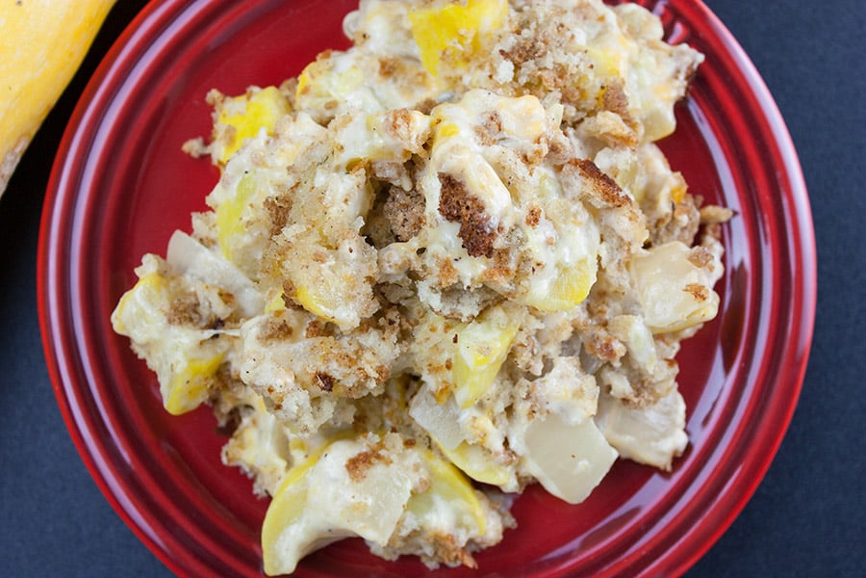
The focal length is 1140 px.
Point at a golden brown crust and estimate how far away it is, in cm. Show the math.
Position in the image: (467, 216)
Opposite edges: (441, 172), (490, 256)
Size in pixels = √((490 − 441)² + (256 − 172)²) = 97 px
Actual size ≈ 2.3 cm
Distance from the camera = focal length × actual size / size in pixels = 1140 × 2.3 / 97 = 27.0 cm
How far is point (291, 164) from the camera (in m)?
0.306
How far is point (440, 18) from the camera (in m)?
0.303
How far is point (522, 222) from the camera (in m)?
0.276
